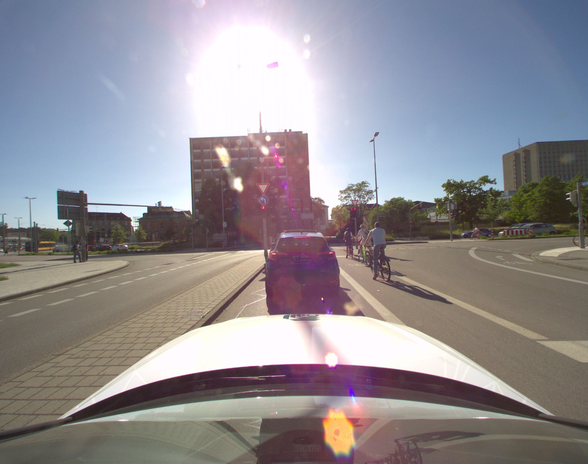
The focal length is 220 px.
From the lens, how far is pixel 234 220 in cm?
4948

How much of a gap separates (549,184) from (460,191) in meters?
18.3

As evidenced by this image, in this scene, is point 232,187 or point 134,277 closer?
point 134,277

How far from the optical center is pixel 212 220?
53.2 meters

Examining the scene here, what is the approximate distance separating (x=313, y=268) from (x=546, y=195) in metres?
66.9

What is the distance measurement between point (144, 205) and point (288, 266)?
26.6 m

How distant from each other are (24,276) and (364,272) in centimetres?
1735

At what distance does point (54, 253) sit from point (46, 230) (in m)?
15.1

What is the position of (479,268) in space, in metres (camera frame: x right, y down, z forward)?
(6.87, 1.43, 8.33)

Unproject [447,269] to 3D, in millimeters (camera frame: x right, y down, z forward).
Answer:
(5679, 1451, 8346)

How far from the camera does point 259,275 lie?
771 centimetres

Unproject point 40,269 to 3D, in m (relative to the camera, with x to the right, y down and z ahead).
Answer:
(-17.33, 2.55, 14.78)

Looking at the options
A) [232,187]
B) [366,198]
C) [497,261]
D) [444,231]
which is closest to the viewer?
[497,261]

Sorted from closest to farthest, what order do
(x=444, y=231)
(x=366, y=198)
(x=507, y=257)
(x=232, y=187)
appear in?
1. (x=507, y=257)
2. (x=444, y=231)
3. (x=232, y=187)
4. (x=366, y=198)

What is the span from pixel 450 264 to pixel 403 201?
36.0m

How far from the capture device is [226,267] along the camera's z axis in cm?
991

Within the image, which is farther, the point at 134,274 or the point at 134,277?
the point at 134,274

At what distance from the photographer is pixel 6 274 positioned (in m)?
12.7

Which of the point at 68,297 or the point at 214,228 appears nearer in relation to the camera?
the point at 68,297

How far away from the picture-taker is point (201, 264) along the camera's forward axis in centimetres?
1185

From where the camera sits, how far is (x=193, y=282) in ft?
23.1

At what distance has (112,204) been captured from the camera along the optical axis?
21.7 metres

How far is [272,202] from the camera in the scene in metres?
56.2
